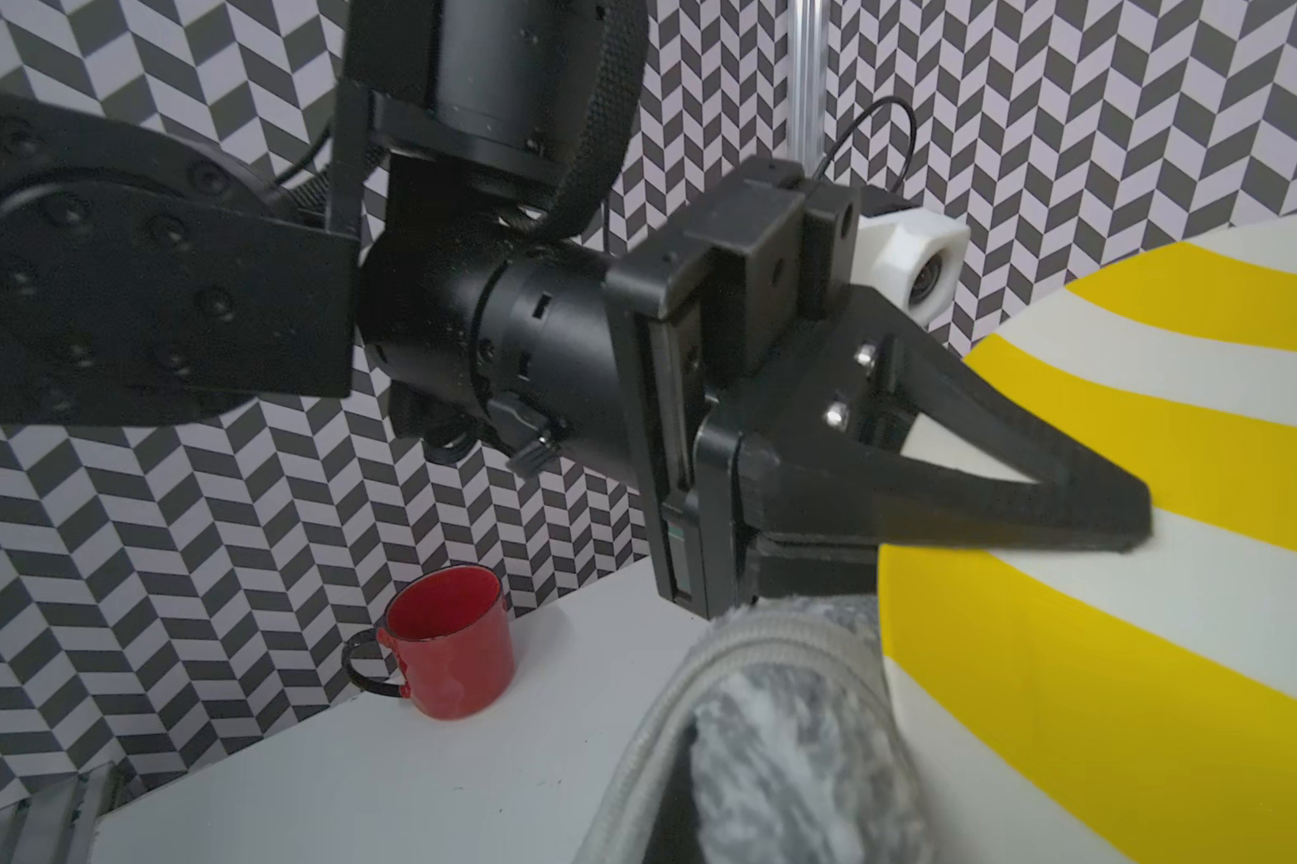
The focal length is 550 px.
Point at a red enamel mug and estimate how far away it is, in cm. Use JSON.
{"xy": [453, 651], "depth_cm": 42.4}
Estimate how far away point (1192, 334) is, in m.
0.13
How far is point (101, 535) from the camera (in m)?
0.38
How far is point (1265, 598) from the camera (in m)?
0.09
